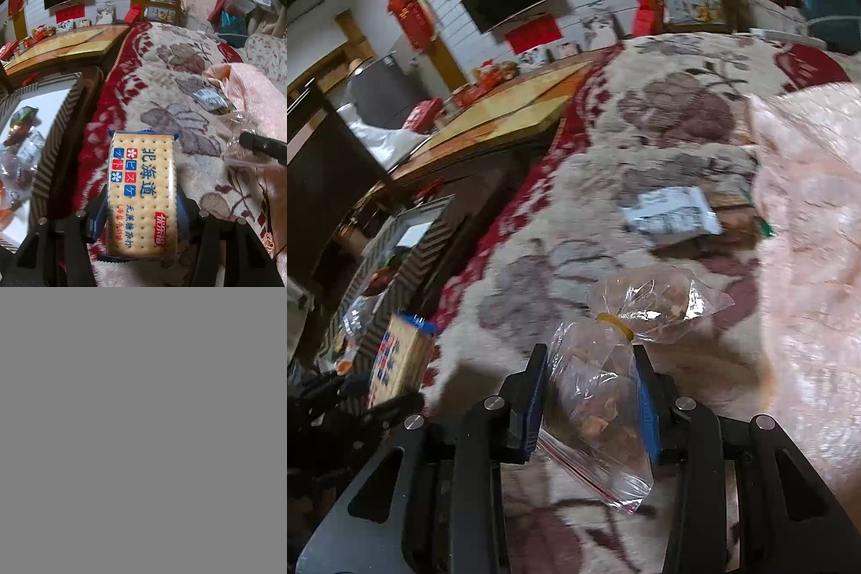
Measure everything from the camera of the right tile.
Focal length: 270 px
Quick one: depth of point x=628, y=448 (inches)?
3.4 inches.

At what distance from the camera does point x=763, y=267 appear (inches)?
6.8 inches.

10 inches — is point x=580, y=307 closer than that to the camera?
Yes.

